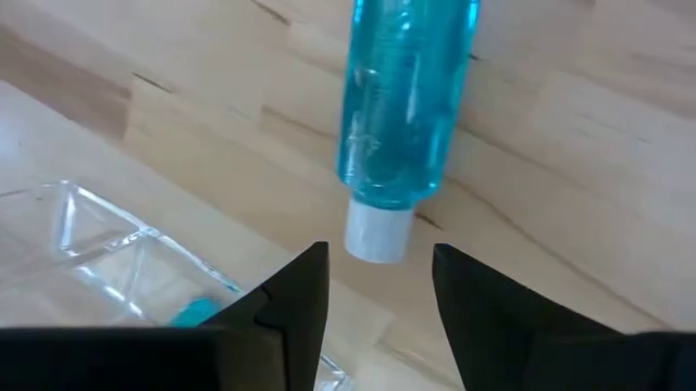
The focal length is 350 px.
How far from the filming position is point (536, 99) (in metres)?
0.109

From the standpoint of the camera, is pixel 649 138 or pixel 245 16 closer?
pixel 649 138

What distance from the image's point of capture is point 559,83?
106mm

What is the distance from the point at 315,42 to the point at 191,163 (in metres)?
0.078

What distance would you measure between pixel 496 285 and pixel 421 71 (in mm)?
62

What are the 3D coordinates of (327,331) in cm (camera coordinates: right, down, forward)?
(-0.9, 6.3, 16.2)

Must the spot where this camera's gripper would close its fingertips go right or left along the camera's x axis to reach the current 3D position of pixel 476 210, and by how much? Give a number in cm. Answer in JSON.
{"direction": "right", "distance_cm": 3.5}

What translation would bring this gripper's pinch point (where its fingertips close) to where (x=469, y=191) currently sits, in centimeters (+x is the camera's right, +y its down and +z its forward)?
(3.2, -2.0, 1.5)

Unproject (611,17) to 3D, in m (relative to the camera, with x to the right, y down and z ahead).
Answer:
(0.074, -0.050, 0.098)

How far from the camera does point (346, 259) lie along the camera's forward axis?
148mm

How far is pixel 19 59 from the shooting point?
0.172 metres

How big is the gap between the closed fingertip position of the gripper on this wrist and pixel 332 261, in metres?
0.045

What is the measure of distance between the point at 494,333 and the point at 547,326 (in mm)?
12

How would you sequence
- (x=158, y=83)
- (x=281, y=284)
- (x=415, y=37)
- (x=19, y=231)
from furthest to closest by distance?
(x=19, y=231) → (x=158, y=83) → (x=415, y=37) → (x=281, y=284)

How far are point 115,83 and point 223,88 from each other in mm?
58

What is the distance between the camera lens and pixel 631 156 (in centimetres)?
10.6

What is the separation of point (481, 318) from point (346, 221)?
3.01 inches

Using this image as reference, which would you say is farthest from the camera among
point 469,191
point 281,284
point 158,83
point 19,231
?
point 19,231

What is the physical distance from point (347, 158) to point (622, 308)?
0.107 m

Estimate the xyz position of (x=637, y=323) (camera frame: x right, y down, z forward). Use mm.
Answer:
(99, 43, 119)

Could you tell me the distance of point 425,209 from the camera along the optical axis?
131 millimetres

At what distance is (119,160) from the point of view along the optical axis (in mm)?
171

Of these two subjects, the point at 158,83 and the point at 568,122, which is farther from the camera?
the point at 158,83

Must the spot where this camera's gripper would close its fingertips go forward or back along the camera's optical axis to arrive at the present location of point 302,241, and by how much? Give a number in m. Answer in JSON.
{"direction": "forward", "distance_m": 0.043}

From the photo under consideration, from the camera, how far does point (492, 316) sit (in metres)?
0.068

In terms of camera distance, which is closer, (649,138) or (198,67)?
(649,138)

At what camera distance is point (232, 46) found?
0.136 m
